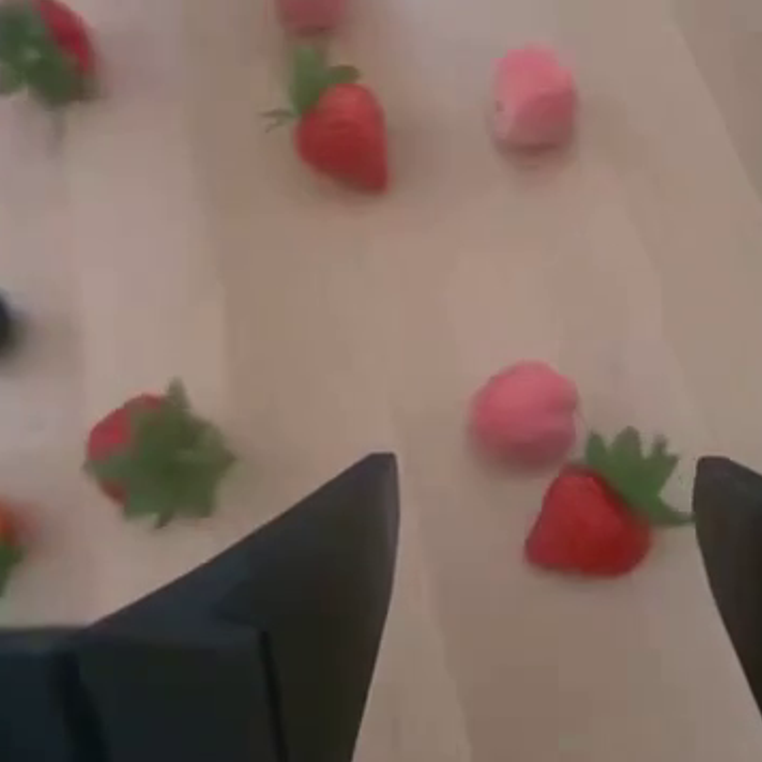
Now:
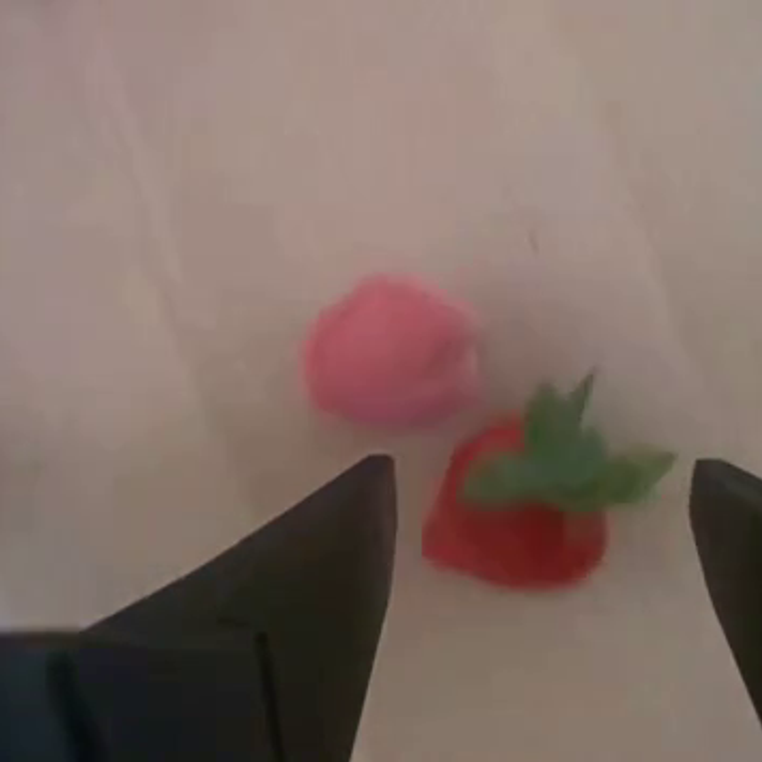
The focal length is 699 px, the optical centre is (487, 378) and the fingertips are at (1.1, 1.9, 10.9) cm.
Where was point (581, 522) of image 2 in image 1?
[634, 523]
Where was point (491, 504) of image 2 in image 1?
[572, 510]
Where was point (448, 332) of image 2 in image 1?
[565, 396]
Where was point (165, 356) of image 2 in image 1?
[381, 408]
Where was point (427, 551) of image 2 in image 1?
[526, 550]
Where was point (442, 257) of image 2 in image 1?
[559, 363]
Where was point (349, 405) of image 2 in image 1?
[500, 436]
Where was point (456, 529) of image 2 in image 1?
[551, 527]
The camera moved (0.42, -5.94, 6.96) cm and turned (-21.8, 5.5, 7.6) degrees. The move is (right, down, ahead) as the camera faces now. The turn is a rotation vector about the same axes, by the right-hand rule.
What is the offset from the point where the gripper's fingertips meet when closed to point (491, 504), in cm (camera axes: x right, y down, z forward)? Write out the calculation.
In image 1: (572, 510)
Lens distortion: small
Without the rotation = (572, 510) rotated by (21.8, -5.5, -7.6) degrees = (503, 233)
Shift in y = 233 - 504 = -271 px
Pixels from centre = 233 - 378 = -145 px
Depth = (focal length * move down - pixels from centre * move ahead) / shift = (699 * (-5.94) - (-145) * 6.96) / (-271) = (-4152.06 - (-1009.2)) / (-271) = -3142.86 / (-271) = 11.6 cm
Right of the camera = (x - centre x) * depth / focal length = (491 - 487) * 11.6 / 699 = 0.1 cm
Down from the camera = (y - centre y) * depth / focal length = (504 - 378) * 11.6 / 699 = 2.1 cm
From the fingertips = (right, down, depth) - fingertips = (0.1, 2.1, 11.6) - (1.1, 1.9, 10.9) = (-1.0, 0.2, 0.7) cm
Between the fingers? maybe
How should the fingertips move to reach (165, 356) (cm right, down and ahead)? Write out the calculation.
In image 1: (381, 408)
Lens distortion: small
Without the rotation = (381, 408) rotated by (21.8, -5.5, -7.6) degrees = (289, 151)
Shift in y = 151 - 356 = -205 px
Pixels from centre = 151 - 378 = -227 px
Depth = (focal length * move down - pixels from centre * move ahead) / shift = (699 * (-5.94) - (-227) * 6.96) / (-205) = (-4152.06 - (-1579.92)) / (-205) = -2572.14 / (-205) = 12.5 cm
Right of the camera = (x - centre x) * depth / focal length = (165 - 487) * 12.5 / 699 = -5.8 cm
Down from the camera = (y - centre y) * depth / focal length = (356 - 378) * 12.5 / 699 = -0.4 cm
From the fingertips = (right, down, depth) - fingertips = (-5.8, -0.4, 12.5) - (1.1, 1.9, 10.9) = (-6.9, -2.3, 1.6) cm
Between the fingers? no
